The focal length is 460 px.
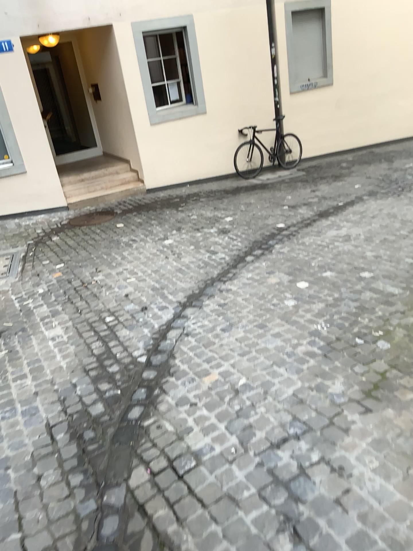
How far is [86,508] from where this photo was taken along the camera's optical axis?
196 centimetres

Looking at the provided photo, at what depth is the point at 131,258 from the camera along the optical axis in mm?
4746

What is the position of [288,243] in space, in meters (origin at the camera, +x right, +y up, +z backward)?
(0.82, 0.26, -4.57)

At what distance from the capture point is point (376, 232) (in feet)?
14.8

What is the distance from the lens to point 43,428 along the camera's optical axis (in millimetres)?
2451

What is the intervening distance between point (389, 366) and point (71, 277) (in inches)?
127

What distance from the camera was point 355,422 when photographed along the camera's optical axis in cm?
215

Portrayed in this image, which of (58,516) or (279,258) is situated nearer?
(58,516)

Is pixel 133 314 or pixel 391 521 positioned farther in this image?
pixel 133 314

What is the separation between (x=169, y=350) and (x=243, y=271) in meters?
1.32

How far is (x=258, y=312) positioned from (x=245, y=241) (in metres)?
1.43

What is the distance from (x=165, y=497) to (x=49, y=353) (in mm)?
1694

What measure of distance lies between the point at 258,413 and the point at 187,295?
1.71 m

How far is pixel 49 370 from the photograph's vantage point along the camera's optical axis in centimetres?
304

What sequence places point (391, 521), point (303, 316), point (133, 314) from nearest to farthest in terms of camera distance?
point (391, 521), point (303, 316), point (133, 314)

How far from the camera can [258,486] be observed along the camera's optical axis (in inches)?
71.7

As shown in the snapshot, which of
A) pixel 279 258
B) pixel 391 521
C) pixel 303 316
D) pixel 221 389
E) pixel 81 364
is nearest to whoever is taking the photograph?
pixel 391 521

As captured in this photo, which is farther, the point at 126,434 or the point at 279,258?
the point at 279,258

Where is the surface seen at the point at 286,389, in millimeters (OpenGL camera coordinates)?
(434, -646, -2465)

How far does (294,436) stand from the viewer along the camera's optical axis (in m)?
2.11

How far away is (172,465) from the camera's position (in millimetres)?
2068

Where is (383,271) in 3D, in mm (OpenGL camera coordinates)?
(1436, -14, -3709)

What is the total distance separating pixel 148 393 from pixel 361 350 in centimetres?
130
